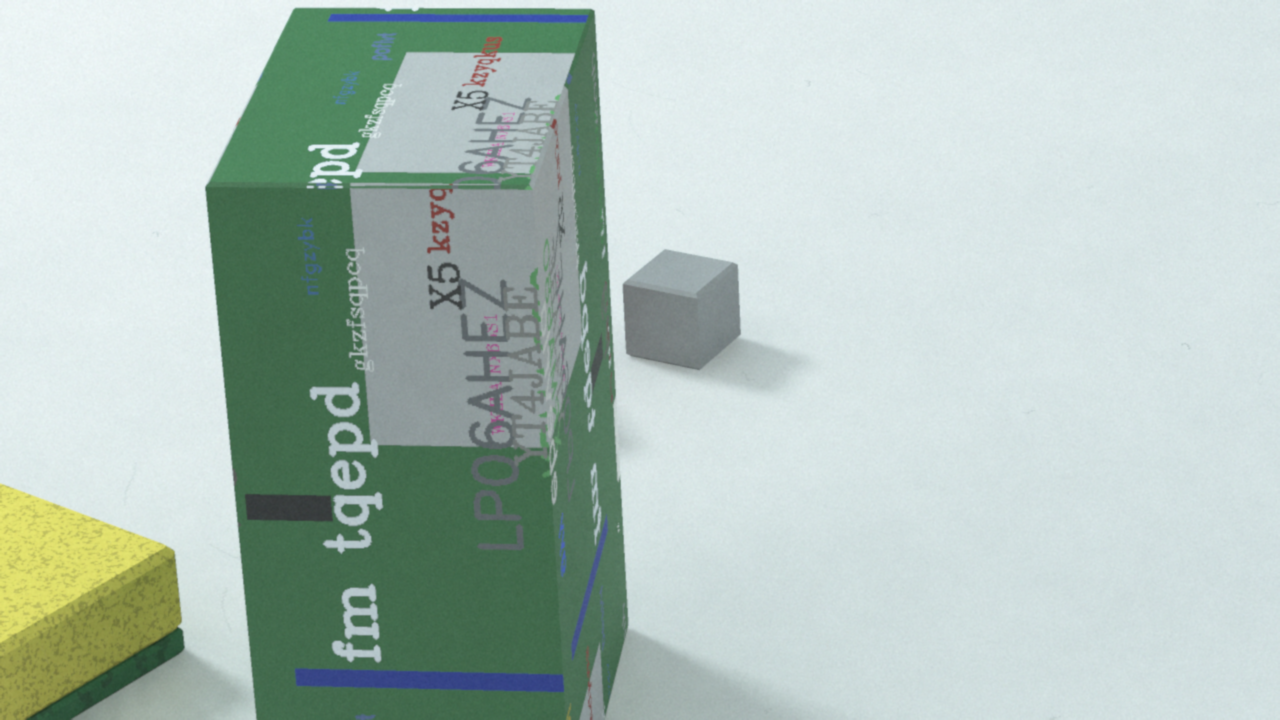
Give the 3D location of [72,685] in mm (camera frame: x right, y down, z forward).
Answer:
(-127, 73, 1047)

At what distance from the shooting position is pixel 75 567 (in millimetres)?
1057

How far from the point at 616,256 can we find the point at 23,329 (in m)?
0.160

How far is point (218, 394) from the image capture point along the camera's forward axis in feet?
3.918

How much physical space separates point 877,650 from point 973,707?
34 millimetres

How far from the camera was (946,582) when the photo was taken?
42.87 inches

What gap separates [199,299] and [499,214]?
329mm

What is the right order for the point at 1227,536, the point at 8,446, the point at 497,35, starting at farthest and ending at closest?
the point at 8,446
the point at 1227,536
the point at 497,35

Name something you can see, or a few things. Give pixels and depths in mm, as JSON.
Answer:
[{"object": "block", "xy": [681, 309], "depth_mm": 1187}]

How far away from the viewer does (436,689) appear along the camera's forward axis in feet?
3.217

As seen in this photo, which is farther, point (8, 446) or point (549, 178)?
point (8, 446)

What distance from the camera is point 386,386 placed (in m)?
0.950

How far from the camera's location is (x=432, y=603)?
971 millimetres

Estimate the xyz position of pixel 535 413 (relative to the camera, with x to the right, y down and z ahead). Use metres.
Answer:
(-0.021, 0.011, 0.948)

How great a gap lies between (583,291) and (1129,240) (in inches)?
11.52

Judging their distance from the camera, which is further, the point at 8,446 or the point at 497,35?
the point at 8,446

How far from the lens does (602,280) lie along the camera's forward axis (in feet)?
3.365

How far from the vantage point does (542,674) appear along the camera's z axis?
0.976 meters
